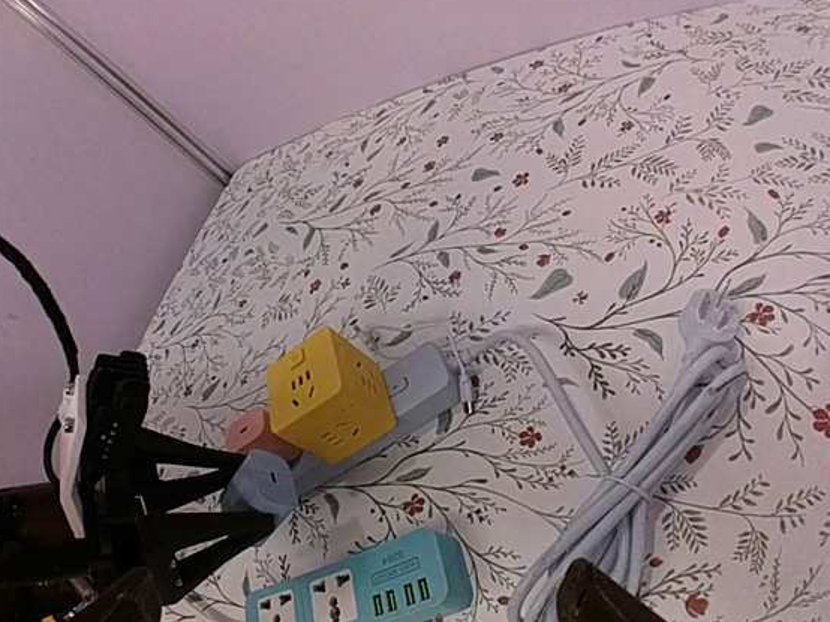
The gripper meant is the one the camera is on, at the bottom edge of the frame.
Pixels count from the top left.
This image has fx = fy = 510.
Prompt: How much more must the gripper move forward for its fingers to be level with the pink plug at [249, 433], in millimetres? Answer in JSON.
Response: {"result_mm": 233}

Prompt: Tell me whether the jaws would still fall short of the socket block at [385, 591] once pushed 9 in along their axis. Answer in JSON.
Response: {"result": false}

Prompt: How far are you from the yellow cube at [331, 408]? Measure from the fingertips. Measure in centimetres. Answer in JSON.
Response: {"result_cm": 21.4}

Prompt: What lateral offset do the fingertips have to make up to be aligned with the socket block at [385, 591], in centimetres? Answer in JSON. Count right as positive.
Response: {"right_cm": 1.9}

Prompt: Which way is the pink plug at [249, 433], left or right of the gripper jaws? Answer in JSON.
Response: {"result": "left"}

